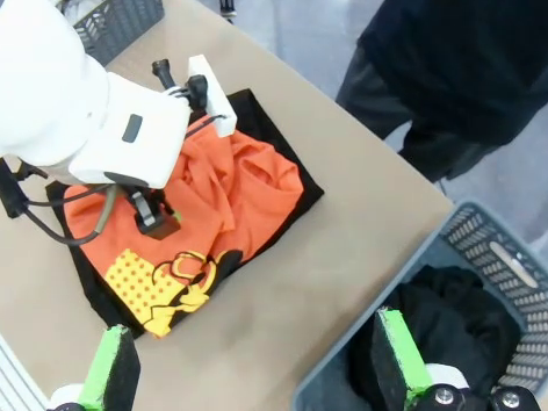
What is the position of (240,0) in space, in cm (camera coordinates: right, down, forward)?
(-14.8, -92.5, 175.2)

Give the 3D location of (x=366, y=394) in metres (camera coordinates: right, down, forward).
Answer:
(0.109, 0.221, 0.456)

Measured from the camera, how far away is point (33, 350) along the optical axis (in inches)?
20.00

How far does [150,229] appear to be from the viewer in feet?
1.245

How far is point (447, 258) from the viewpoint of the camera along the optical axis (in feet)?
1.762

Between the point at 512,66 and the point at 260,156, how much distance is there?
36.8cm

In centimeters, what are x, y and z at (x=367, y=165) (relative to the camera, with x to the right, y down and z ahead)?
(13.0, -5.6, 57.9)

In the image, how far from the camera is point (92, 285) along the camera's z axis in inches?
19.63

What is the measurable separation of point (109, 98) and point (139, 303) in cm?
27.0

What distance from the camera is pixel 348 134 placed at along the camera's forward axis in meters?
0.593

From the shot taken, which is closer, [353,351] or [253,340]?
[353,351]

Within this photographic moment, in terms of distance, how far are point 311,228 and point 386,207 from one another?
107 mm

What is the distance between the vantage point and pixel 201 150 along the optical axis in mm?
506

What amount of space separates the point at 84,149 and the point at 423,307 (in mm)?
356

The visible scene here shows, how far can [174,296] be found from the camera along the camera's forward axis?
46.0 centimetres

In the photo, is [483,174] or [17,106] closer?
[17,106]

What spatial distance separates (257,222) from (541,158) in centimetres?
158.9

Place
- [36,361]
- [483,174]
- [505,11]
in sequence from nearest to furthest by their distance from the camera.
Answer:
1. [505,11]
2. [36,361]
3. [483,174]

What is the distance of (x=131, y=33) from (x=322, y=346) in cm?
55.9

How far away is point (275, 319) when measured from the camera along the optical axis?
0.521m

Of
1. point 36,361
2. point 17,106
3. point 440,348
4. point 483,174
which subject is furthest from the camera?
point 483,174

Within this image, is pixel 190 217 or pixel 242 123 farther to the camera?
pixel 242 123

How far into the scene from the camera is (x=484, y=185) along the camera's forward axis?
1511mm
